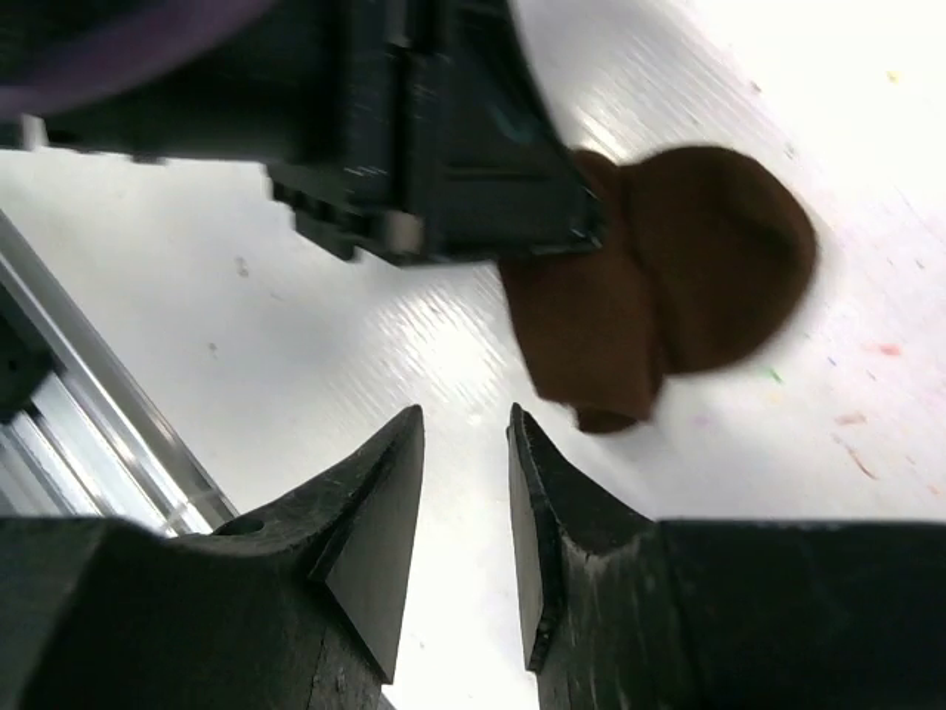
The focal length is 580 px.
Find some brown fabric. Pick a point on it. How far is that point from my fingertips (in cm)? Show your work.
Where the fingertips would meet: at (464, 424), depth ~ 14.9 cm
Brown fabric: at (701, 269), depth ~ 20.6 cm
Ahead = object depth - fingertip depth = 20.6 - 14.9 = 5.7 cm
Right of the fingertips ~ 8.2 cm
Down from the fingertips ~ -4.8 cm
Distance = sqrt(ahead**2 + right**2 + down**2) = sqrt(5.7**2 + 8.2**2 + (-4.8)**2) = 11.1 cm
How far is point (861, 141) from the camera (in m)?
0.199
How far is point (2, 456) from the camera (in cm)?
31.1
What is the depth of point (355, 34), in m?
0.118
